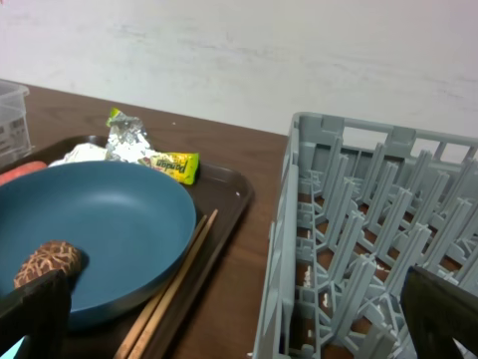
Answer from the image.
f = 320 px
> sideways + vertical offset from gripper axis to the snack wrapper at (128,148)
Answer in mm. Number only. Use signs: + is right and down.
(-152, 76)
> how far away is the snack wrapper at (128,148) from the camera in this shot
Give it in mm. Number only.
444
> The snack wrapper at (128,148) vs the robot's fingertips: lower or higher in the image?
higher
